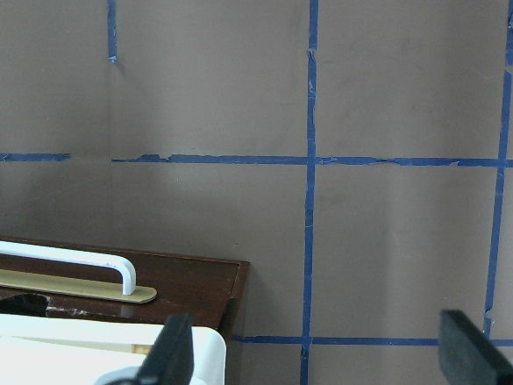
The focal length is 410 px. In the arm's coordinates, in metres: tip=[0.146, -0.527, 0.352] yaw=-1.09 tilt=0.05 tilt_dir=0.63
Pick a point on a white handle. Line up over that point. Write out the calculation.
White handle: at (121, 264)
Spot straight below the gripper: (295, 203)
Error right in the picture ≈ -0.154 m
Error up in the picture ≈ -0.030 m
Picture right, in the arm's axes = (cos(yaw), sin(yaw)) = (cos(-1.09), sin(-1.09)) = (0.462, -0.887)
Picture up, in the arm's axes = (-sin(yaw), cos(yaw)) = (0.887, 0.462)
Move = error right * picture right + error up * picture up = -0.154 * (0.462, -0.887) + (-0.030) * (0.887, 0.462) = (-0.098, 0.123) m
Goal = tip + move = (0.146, -0.527) + (-0.098, 0.123) = (0.048, -0.404) m
Distance to move = sqrt((-0.098)^2 + 0.123^2) = 0.157 m
Lined up already (within 0.02 m)? 0.157 >= 0.02, so no
